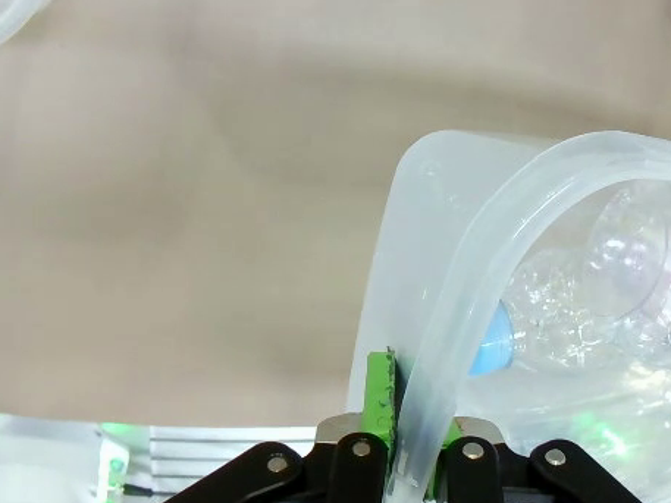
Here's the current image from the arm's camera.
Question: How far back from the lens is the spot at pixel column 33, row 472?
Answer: 16.6 in.

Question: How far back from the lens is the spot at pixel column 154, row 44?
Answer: 11.3 in.

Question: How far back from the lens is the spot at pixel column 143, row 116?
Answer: 11.9 in.

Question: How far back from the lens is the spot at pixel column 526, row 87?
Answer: 13.8 in.

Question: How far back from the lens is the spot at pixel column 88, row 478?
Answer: 18.2 in.

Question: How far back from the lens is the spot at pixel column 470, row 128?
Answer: 14.0 in.

